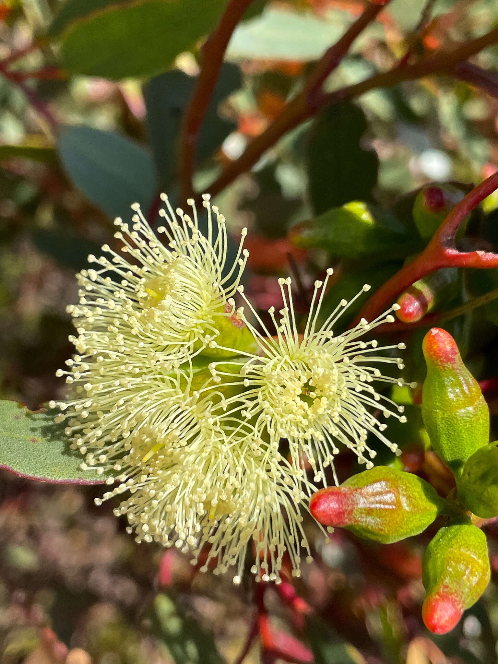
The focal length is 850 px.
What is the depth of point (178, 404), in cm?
11.0
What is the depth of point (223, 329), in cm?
11.2
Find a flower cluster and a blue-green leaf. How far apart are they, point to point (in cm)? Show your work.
Flower cluster: pixel (212, 394), depth ≈ 10.8 cm
Blue-green leaf: pixel (108, 169), depth ≈ 15.7 cm
Offset across the image ≈ 4.3 cm
Depth offset = 15.7 - 10.8 = 4.9 cm
Total distance = √(offset across the image² + depth offset²) = √(4.3² + 4.9²) = 6.5 cm
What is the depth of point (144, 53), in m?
0.14
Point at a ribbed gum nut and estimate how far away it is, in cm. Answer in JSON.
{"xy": [452, 403], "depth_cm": 9.7}
